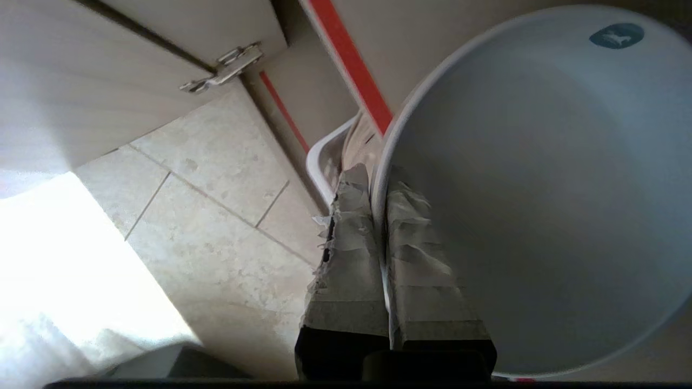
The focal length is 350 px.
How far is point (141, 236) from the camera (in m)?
0.658
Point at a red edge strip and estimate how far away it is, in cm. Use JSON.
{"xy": [361, 82], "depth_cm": 15.8}
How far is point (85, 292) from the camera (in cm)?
66.9
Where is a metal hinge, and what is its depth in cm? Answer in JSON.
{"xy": [241, 57], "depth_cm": 44.4}
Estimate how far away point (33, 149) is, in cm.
40.5
